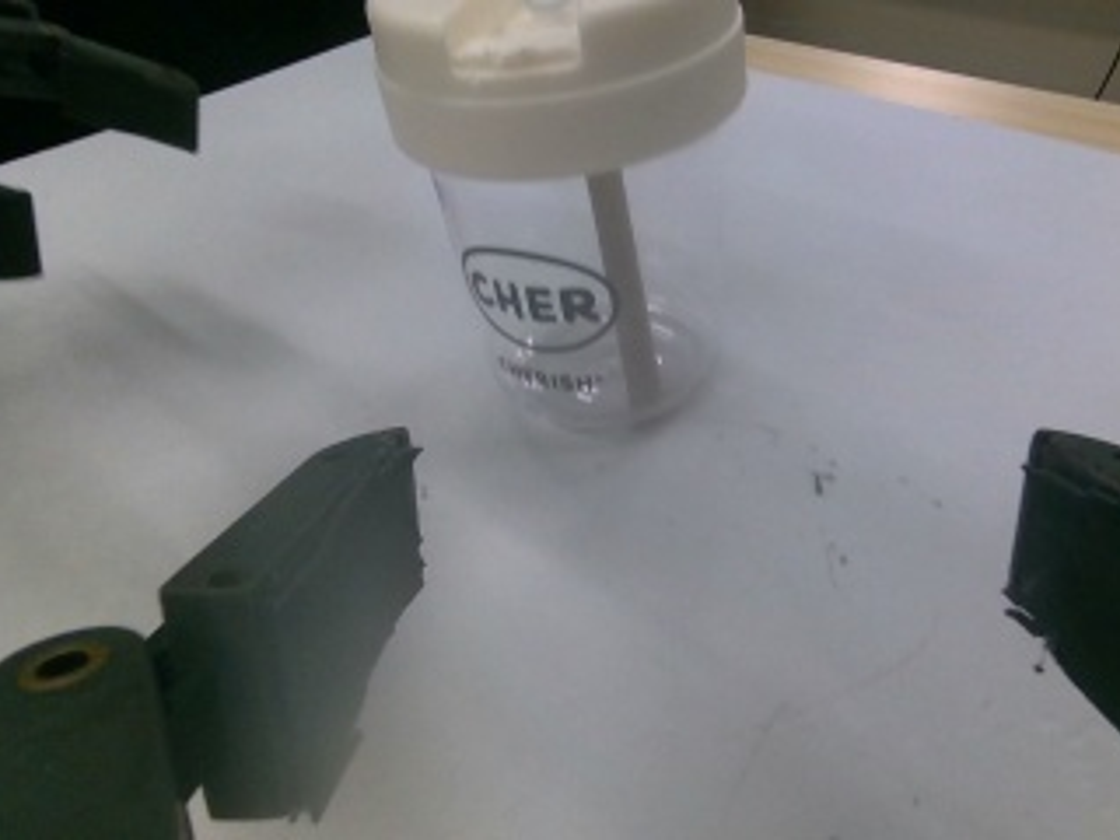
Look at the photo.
In the real world, how long is the label at [547, 302]? Tell me briefly.
=> Probably 36 mm.
Range to the label at [547, 302]? Tell me briefly.
=> Its depth is about 181 mm.
